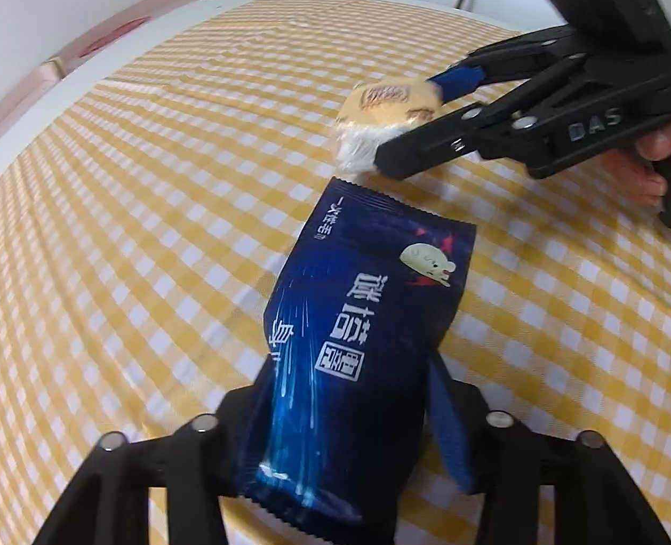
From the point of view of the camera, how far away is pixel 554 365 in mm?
115

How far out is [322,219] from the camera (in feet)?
0.48

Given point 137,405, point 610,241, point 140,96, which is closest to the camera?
point 137,405

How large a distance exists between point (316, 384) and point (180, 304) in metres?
0.09

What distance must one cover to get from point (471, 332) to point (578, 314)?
0.06 meters

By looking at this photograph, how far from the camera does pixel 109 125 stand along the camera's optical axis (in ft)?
0.88

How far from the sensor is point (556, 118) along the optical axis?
0.245 ft

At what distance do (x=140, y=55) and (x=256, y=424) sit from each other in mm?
634

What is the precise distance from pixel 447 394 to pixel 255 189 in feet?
0.49

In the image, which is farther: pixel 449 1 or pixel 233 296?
pixel 449 1

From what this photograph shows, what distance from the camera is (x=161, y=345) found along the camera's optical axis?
0.448ft

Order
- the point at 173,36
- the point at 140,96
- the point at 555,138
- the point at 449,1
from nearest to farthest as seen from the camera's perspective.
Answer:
the point at 555,138 → the point at 140,96 → the point at 173,36 → the point at 449,1

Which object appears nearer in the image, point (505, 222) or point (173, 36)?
point (505, 222)

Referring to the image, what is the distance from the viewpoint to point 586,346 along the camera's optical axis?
116mm

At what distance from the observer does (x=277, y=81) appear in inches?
10.12

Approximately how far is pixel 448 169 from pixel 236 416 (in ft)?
0.55

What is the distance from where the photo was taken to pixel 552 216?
15.6cm

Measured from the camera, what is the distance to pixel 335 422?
0.09 m

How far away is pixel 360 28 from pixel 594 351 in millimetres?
421

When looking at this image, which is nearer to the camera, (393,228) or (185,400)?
(185,400)

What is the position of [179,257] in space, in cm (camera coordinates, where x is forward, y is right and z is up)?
(16.2, -8.4, 0.8)

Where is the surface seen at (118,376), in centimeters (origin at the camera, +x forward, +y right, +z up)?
(12.9, -10.7, -5.0)

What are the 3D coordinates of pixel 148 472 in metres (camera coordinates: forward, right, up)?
(0.063, -0.049, -0.051)
